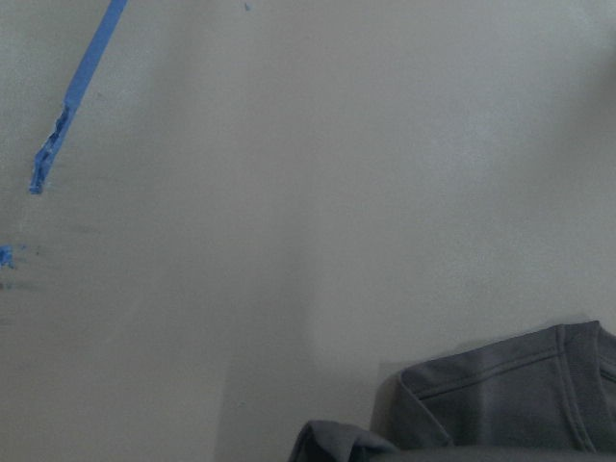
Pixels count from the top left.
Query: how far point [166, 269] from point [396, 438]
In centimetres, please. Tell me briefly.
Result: 14.0 cm
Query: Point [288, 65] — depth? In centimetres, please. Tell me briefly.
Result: Estimated at 27.9 cm.
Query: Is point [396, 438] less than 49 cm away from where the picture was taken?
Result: Yes
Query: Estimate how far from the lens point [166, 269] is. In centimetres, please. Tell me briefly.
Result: 23.0 cm.
